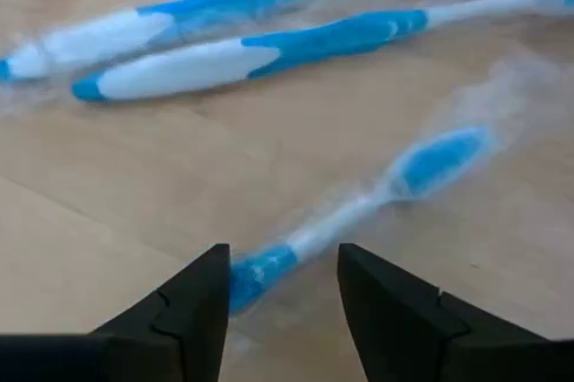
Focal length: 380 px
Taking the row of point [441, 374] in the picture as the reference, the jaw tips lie above it.
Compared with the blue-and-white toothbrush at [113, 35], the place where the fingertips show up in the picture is lower.
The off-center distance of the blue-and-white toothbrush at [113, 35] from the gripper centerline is 5.7 cm left.
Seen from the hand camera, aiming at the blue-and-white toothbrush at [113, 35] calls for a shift up.
